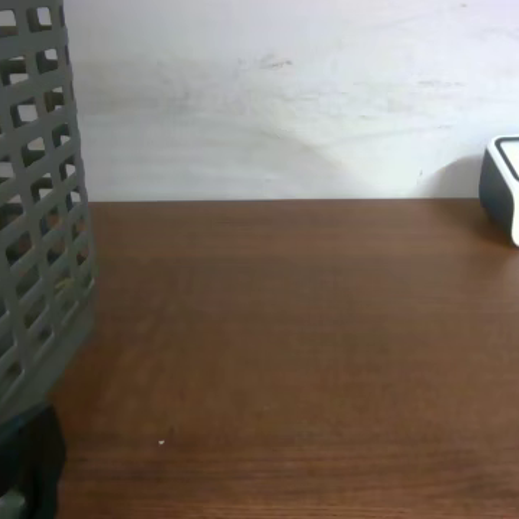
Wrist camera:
how far left or right do the fingers have to go to be in line with the grey basket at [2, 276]
A) right by 15.9 cm B) left by 15.9 cm
B
How much does the wrist need to advance for the fingertips to be even with the grey basket?
A) 10.7 cm B) 15.1 cm C) 7.6 cm D) 5.4 cm
B
